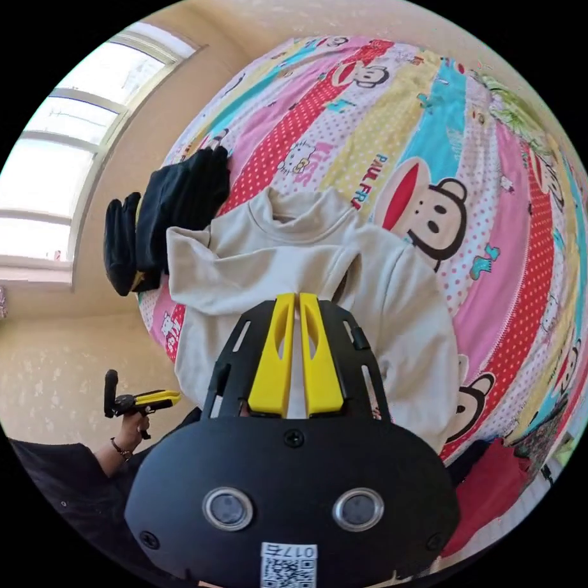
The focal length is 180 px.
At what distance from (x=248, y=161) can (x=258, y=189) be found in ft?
0.414

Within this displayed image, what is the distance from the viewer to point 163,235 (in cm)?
41.3

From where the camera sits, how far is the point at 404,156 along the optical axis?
0.914ft

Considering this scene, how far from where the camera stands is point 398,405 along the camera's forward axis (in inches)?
11.06

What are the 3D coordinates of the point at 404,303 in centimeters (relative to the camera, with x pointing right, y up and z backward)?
(19.1, -1.5, -27.4)

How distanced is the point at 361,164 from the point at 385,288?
276 mm

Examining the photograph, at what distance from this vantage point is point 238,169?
444mm

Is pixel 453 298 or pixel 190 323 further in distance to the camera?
pixel 190 323

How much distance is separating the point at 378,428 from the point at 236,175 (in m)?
0.595

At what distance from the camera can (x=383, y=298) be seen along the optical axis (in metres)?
0.279

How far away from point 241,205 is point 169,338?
1.659ft

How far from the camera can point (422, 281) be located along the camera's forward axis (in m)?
0.262

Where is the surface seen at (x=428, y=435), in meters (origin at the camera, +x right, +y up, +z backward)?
(0.291, -0.302, -0.242)

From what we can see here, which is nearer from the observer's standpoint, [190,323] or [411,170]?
[411,170]

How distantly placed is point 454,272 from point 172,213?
2.266 feet

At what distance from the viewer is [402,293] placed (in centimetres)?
27.2

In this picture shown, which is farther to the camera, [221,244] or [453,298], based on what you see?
[221,244]

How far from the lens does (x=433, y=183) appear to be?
0.262 meters

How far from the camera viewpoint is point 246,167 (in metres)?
0.433

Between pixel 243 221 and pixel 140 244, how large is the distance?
15.69 inches

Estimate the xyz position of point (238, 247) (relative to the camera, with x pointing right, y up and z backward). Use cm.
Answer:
(-12.9, 10.9, -39.5)
